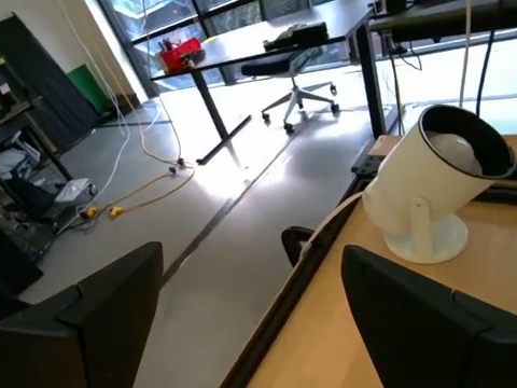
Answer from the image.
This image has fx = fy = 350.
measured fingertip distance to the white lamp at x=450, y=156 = 15 in.
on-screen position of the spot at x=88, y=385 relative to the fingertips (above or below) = Below.
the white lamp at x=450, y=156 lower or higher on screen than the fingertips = Higher.
